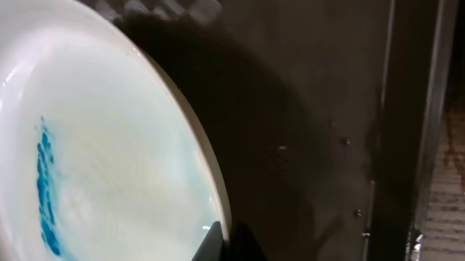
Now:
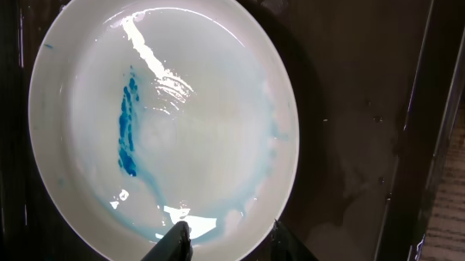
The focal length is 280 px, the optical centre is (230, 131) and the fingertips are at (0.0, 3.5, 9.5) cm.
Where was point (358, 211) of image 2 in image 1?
[334, 252]
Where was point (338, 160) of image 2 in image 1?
[304, 196]
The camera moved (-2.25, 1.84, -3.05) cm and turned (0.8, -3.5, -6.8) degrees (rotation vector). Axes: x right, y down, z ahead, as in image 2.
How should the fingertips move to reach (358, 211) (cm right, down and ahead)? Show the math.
In image 1: (334, 252)
Lens distortion: small
With the camera's turn undone = (334, 252) rotated by (-0.8, 3.5, 6.8) degrees = (339, 272)
Parallax in y = 272 - 211 = 61 px
Pixels from centre = 272 - 131 = 141 px
Depth = (focal length · move down - pixels from centre · move ahead) / parallax = (280 · 1.84 - 141 · (-3.05)) / 61 = (515.2 - (-430.05)) / 61 = 945.25 / 61 = 15.5 cm
Right of the camera = (x - centre x) · depth / focal length = (358 - 230) · 15.5 / 280 = 7.1 cm
Down from the camera = (y - centre y) · depth / focal length = (211 - 131) · 15.5 / 280 = 4.4 cm
Offset = (right, down, depth) - fingertips = (7.1, 4.4, 15.5) - (0.0, 3.5, 9.5) = (7.1, 0.9, 6.0) cm
Between the fingers? no
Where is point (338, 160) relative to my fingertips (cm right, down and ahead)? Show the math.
In image 1: (304, 196)
Lens distortion: small
With the camera's turn undone = (304, 196) rotated by (-0.8, 3.5, 6.8) degrees = (314, 211)
Parallax in y = 211 - 160 = 51 px
Pixels from centre = 211 - 131 = 80 px
Depth = (focal length · move down - pixels from centre · move ahead) / parallax = (280 · 1.84 - 80 · (-3.05)) / 51 = (515.2 - (-244)) / 51 = 759.2 / 51 = 14.9 cm
Right of the camera = (x - centre x) · depth / focal length = (338 - 230) · 14.9 / 280 = 5.7 cm
Down from the camera = (y - centre y) · depth / focal length = (160 - 131) · 14.9 / 280 = 1.5 cm
Offset = (right, down, depth) - fingertips = (5.7, 1.5, 14.9) - (0.0, 3.5, 9.5) = (5.7, -2.0, 5.4) cm
Between the fingers? no
